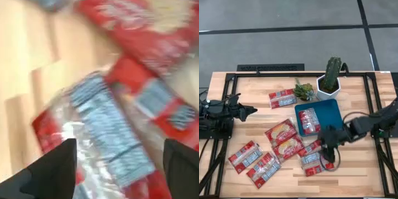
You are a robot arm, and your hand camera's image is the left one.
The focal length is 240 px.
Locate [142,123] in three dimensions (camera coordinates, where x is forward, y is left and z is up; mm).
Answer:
(256, -48, -27)

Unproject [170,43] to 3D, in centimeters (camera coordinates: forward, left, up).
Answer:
(26.3, -7.9, 6.2)

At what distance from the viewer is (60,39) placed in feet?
1.021

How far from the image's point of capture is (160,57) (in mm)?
264

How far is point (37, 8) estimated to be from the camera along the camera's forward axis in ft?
1.103

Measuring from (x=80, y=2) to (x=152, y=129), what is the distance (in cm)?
18.7

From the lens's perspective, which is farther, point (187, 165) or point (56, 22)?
point (56, 22)

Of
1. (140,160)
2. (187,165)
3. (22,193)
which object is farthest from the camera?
(140,160)

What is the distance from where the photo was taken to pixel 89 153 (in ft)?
0.875

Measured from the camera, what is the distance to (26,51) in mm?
325

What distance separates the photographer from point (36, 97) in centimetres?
30.7

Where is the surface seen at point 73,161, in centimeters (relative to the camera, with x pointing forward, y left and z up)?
(9.6, 1.1, -2.6)

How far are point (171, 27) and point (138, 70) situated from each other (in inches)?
2.35

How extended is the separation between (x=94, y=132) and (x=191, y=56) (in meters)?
0.137

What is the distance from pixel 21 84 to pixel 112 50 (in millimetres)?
131

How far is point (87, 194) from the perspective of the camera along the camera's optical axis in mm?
256

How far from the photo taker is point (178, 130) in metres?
0.240

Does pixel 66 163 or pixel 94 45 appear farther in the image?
pixel 94 45

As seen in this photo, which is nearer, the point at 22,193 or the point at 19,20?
the point at 22,193

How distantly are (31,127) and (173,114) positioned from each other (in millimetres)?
175

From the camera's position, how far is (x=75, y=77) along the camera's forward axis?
29.4cm

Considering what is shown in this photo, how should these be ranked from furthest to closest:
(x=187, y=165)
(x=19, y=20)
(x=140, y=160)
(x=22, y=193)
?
(x=19, y=20) → (x=140, y=160) → (x=187, y=165) → (x=22, y=193)

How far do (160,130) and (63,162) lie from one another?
185mm
